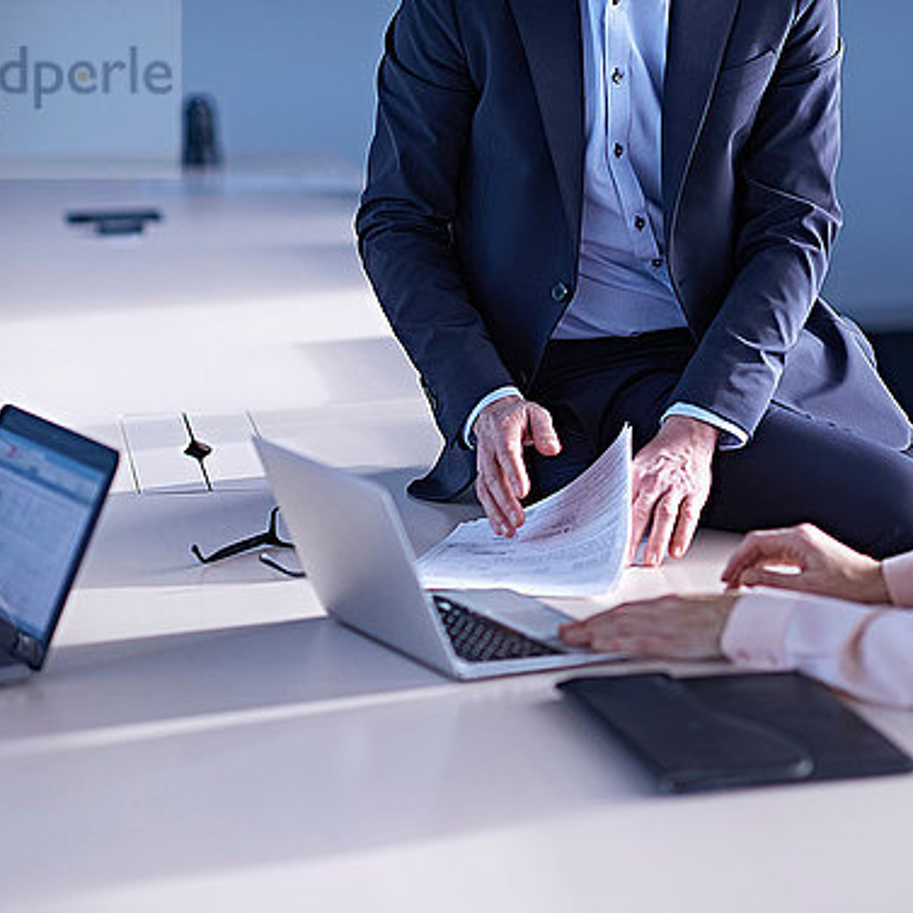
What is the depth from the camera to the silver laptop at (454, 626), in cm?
296.8
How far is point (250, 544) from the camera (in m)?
3.37
